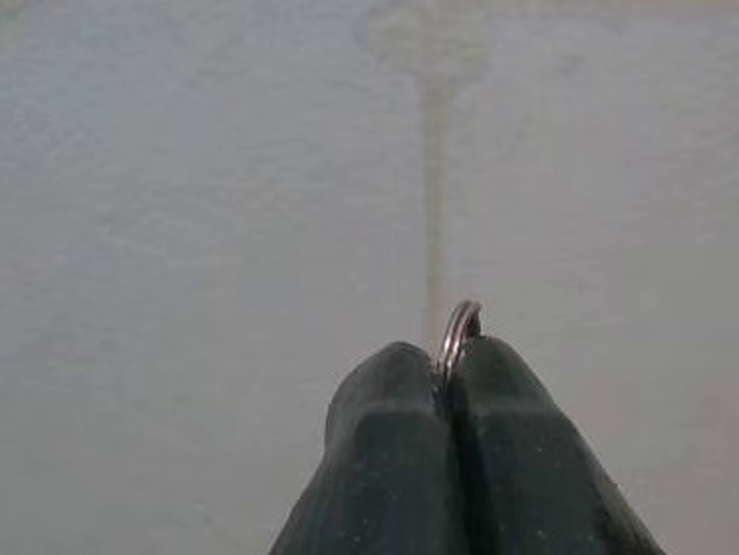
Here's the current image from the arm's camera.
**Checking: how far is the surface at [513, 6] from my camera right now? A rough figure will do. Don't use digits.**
Thirty-five centimetres

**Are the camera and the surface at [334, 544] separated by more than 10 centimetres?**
No

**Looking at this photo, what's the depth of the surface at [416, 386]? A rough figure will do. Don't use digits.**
Eight centimetres

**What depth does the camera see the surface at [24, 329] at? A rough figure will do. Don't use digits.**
Forty-two centimetres

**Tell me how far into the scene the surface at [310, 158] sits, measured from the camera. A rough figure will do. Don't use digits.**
Thirty-eight centimetres

